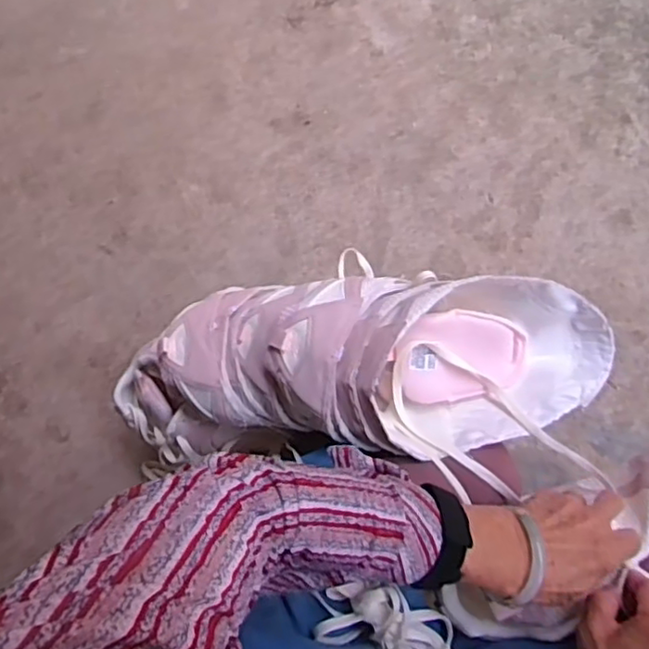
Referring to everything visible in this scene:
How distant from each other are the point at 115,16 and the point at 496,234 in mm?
746

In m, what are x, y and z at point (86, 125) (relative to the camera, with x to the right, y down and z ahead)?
(-0.386, -0.322, 1.038)

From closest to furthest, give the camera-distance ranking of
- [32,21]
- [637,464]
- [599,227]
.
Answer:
[637,464] < [599,227] < [32,21]

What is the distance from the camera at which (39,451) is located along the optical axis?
0.897m

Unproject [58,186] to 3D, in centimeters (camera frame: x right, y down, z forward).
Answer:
(-42.0, -21.7, 101.1)

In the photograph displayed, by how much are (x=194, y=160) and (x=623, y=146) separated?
69.6cm

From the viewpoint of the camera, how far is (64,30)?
1.098 metres

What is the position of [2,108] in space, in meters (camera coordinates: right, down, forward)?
(-0.529, -0.354, 1.052)

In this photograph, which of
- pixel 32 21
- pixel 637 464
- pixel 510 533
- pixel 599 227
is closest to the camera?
pixel 510 533

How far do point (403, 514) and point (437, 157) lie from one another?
75.9cm

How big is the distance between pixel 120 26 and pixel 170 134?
0.240 metres

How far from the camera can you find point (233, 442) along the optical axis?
0.740 meters

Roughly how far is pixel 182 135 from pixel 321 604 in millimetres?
785

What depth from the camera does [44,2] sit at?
3.639 feet

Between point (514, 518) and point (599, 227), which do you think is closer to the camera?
point (514, 518)

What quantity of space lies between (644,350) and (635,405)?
86 mm

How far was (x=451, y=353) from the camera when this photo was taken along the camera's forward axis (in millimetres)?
550

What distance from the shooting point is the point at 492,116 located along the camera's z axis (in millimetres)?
1051

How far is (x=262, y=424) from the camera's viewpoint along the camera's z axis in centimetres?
62.0

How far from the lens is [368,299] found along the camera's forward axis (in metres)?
0.547

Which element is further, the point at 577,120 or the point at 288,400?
the point at 577,120

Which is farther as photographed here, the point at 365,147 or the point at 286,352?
the point at 365,147

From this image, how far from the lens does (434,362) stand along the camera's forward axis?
21.65 inches
